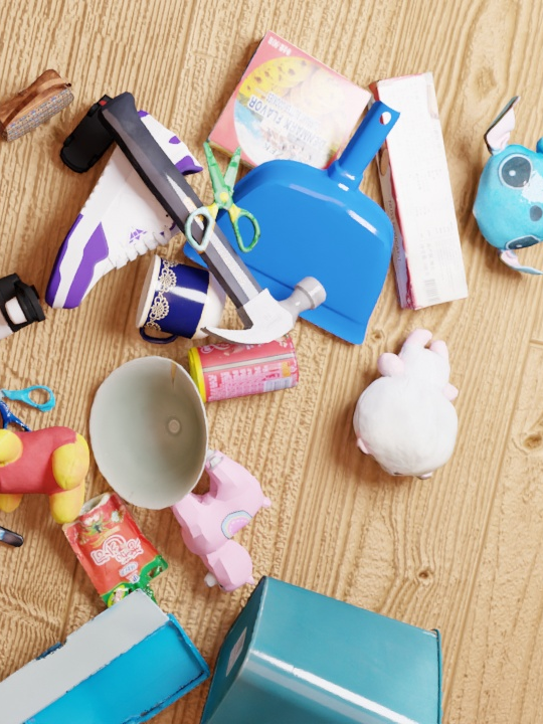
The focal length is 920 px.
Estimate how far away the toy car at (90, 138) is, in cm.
105.0
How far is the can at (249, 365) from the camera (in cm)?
108.3
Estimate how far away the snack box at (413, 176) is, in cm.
111.1
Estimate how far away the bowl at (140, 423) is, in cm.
106.9
